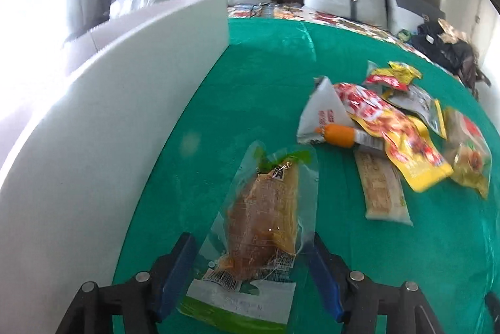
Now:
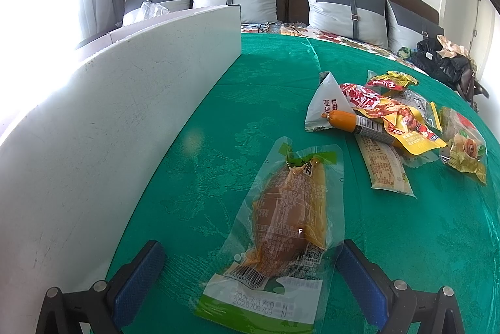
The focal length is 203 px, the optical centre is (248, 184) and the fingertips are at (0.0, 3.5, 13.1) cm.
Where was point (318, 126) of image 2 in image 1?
[312, 139]
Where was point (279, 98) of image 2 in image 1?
[269, 102]
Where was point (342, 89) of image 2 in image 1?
[340, 91]
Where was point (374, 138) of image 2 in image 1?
[372, 154]
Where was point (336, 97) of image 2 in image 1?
[332, 107]
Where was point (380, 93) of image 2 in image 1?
[382, 93]
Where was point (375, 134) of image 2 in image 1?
[374, 151]
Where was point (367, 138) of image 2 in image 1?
[365, 154]
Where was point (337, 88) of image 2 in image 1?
[334, 95]
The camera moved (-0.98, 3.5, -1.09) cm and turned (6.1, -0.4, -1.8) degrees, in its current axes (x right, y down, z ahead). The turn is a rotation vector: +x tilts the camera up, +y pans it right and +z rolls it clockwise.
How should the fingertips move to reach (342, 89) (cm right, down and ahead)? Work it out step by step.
Match in image 1: (340, 91)
Lens distortion: too large to triangulate
Depth by eye ≈ 19.3 cm
Right of the camera ≈ 10.7 cm
Down from the camera ≈ -10.8 cm
Offset = (right, down, depth) − fingertips = (10.7, -10.8, 19.3) − (0.0, 3.5, 13.1) = (10.7, -14.3, 6.2) cm
Would the fingertips close on that exact spot? no
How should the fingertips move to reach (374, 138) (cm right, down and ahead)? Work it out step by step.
Match in image 1: (372, 154)
Lens distortion: too large to triangulate
Depth by eye ≈ 15.0 cm
Right of the camera ≈ 11.1 cm
Down from the camera ≈ -4.0 cm
Offset = (right, down, depth) − fingertips = (11.1, -4.0, 15.0) − (0.0, 3.5, 13.1) = (11.1, -7.5, 1.9) cm
Would the fingertips close on that exact spot? no
